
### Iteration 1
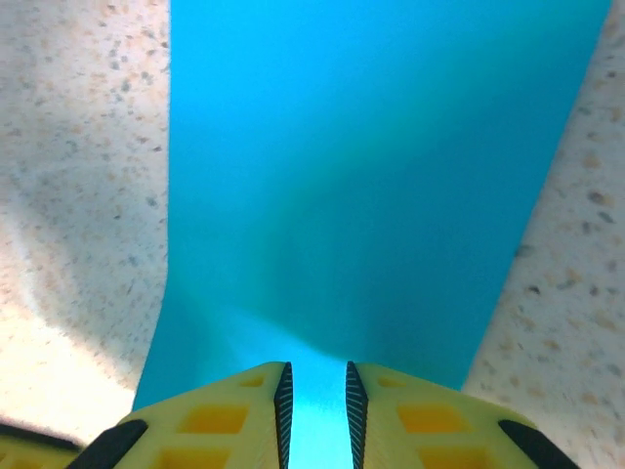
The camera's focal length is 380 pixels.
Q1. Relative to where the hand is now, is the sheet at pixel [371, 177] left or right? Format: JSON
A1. {"result": "right"}


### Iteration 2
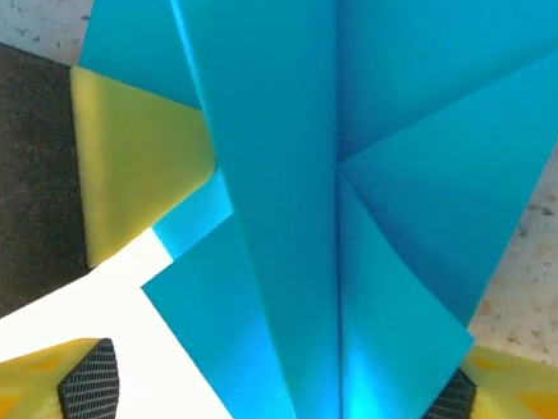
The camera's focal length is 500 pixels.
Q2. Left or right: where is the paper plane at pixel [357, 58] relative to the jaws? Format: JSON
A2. {"result": "right"}

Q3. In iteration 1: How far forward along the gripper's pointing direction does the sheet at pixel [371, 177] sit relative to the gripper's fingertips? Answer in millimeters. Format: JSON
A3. {"result_mm": 14}

